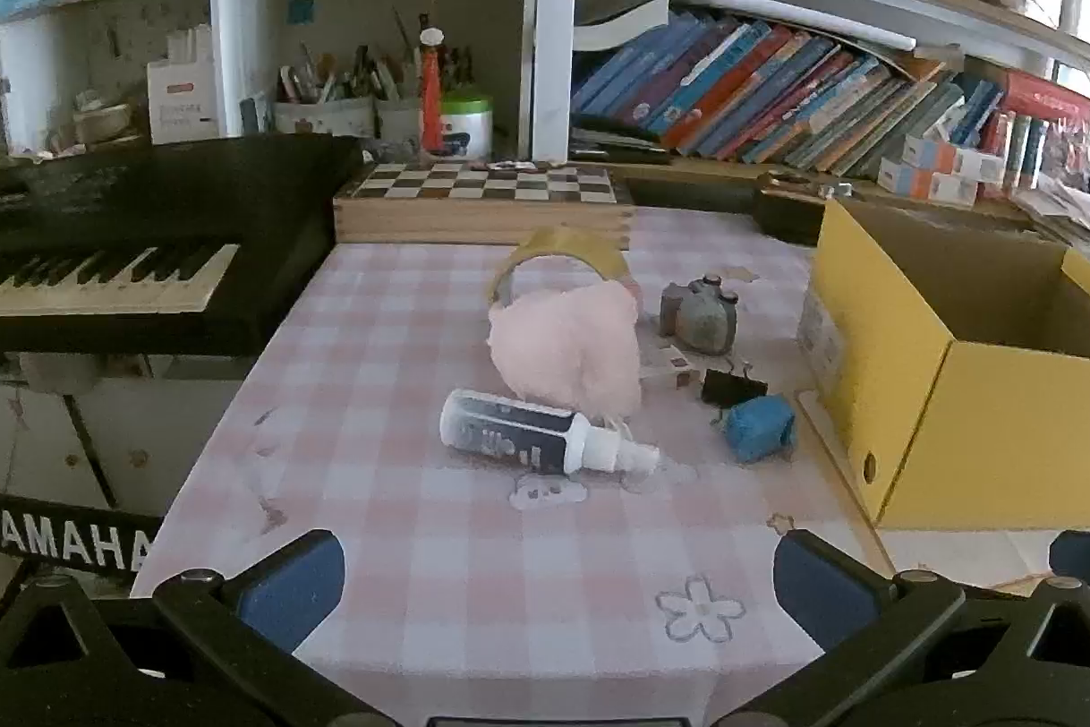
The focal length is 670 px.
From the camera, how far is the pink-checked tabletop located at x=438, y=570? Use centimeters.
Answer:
29.8 cm.
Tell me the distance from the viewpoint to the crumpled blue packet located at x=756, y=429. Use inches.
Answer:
14.5 in.
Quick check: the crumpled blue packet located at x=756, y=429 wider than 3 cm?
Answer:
Yes.
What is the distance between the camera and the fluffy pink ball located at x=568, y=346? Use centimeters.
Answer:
36.4 cm.
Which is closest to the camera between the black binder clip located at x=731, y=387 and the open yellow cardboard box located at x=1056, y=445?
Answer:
The open yellow cardboard box.
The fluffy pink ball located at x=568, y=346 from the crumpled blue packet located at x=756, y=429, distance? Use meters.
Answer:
0.117 m.
